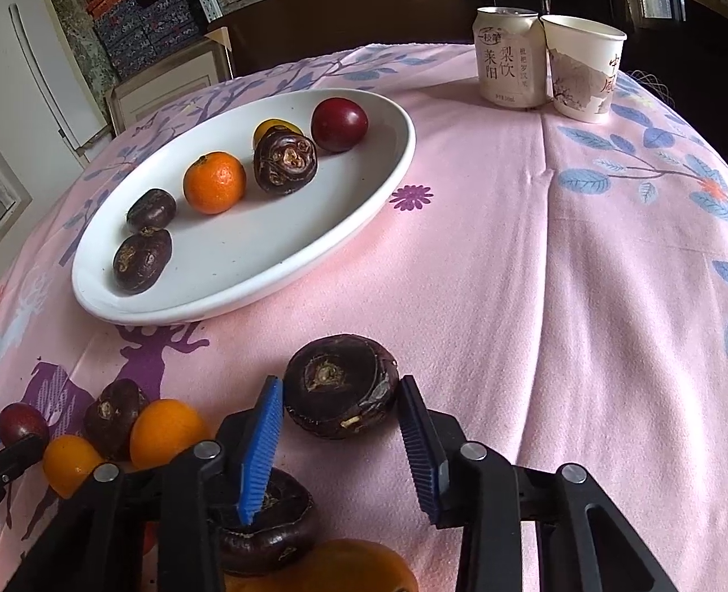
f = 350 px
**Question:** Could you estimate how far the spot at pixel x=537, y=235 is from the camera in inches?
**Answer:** About 6.4 inches

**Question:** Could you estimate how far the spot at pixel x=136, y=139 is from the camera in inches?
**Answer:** About 17.9 inches

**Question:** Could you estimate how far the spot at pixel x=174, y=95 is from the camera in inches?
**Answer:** About 39.3 inches

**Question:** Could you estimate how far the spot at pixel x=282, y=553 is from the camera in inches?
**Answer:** About 3.0 inches

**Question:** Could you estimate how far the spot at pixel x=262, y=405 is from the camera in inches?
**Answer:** About 3.9 inches

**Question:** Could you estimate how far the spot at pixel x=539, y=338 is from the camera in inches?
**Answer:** About 5.1 inches

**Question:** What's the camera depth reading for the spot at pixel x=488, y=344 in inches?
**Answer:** About 5.3 inches

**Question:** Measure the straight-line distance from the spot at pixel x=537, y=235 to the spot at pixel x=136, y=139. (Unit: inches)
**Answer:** About 23.7 inches

